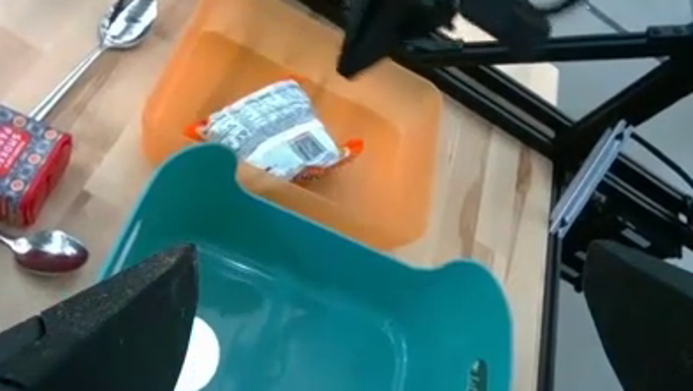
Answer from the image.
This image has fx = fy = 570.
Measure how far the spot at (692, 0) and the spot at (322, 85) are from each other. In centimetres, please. 378.9 cm or so.
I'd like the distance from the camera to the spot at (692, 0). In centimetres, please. Roughly 349.6 cm.
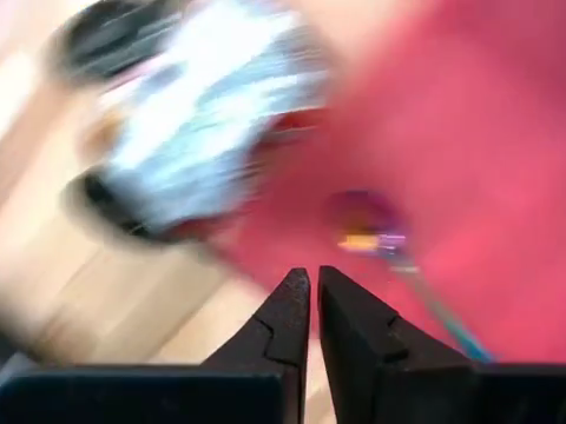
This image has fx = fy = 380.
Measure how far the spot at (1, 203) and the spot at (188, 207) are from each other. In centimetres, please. 15.4 cm or so.
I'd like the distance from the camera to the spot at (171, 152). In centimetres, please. Roughly 16.9 cm.
